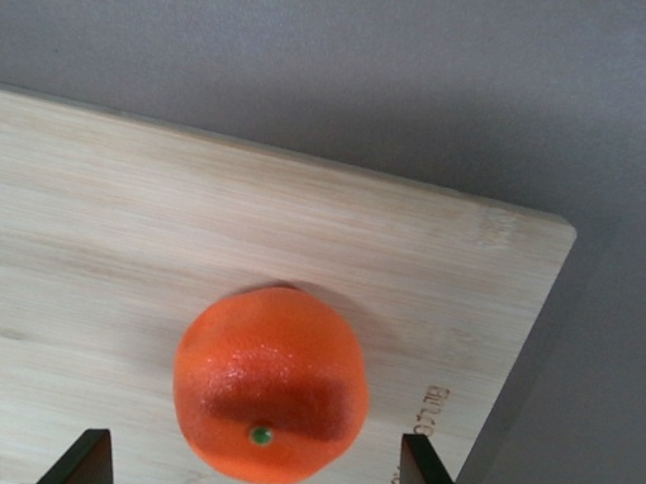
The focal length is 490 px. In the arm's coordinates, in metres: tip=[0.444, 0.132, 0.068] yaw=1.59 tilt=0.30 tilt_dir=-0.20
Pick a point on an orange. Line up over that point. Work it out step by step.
Orange: pixel (271, 385)
Spot straight below the gripper: (258, 447)
Offset right in the image ≈ 0.004 m
Offset up in the image ≈ 0.024 m
Image right, in the arm's axes = (cos(yaw), sin(yaw)) = (cos(1.59), sin(1.59)) = (-0.019, 1.000)
Image up, in the arm's axes = (-sin(yaw), cos(yaw)) = (-1.000, -0.019)
Move = offset right × image right + offset up × image up = 0.004 × (-0.019, 1.000) + 0.024 × (-1.000, -0.019) = (-0.024, 0.004) m
Goal = tip + move = (0.444, 0.132) + (-0.024, 0.004) = (0.420, 0.136) m
Length of the move = √((-0.024)² + 0.004²) = 0.024 m
Lined up already (within 0.02 m)? 0.024 ≥ 0.02, so no
